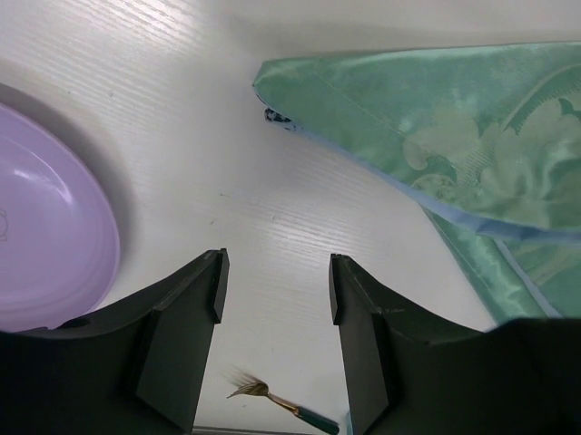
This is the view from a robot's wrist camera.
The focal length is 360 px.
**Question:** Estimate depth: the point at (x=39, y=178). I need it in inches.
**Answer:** Estimated at 9.5 inches.

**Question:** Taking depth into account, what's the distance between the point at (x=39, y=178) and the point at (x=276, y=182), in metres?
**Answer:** The distance is about 0.165 metres.

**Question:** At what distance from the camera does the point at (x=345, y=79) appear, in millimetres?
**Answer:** 249 millimetres.

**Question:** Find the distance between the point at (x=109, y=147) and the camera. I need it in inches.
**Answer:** 9.6 inches or so.

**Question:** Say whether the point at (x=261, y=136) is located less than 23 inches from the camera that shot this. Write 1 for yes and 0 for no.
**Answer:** 1

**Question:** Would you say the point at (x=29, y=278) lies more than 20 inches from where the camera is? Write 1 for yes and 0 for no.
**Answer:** 0

